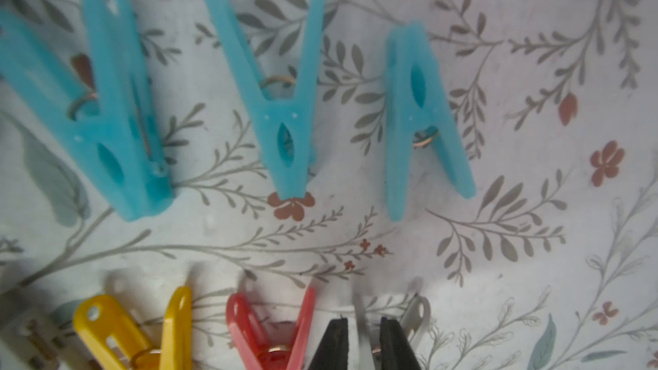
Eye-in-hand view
Question: Suppose the robot picks up the teal plastic clothespin at (100,123), then the grey plastic clothespin at (413,322). Which way does its hand move between the picks, right or left?
Answer: Right

Question: Suppose a coordinate system puts the grey plastic clothespin at (413,322) at a lower x than the teal plastic clothespin at (100,123). Toward which image side, left or right, does x increase?
Answer: Left

Question: If both were the same real size, which would look smaller in the photo: the grey plastic clothespin at (413,322) or the teal plastic clothespin at (100,123)?
Answer: The grey plastic clothespin

